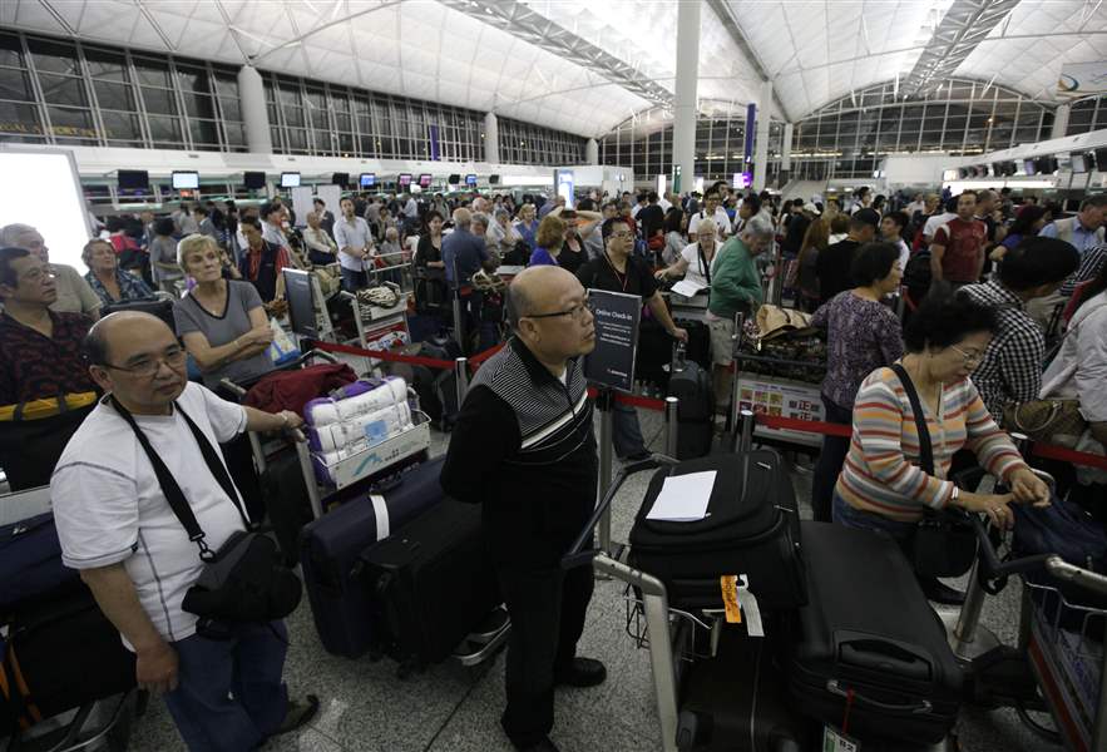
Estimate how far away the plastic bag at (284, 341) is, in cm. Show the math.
Edges: (271, 319), (293, 362)
Actual size ≈ 34.9 cm
Size in pixels = √((293 − 271)² + (362 − 319)²) = 48 px
Focal length ≈ 540 px
Distance = focal length × actual size ÷ size in pixels = 540 × 34.9 ÷ 48 = 392.6 cm
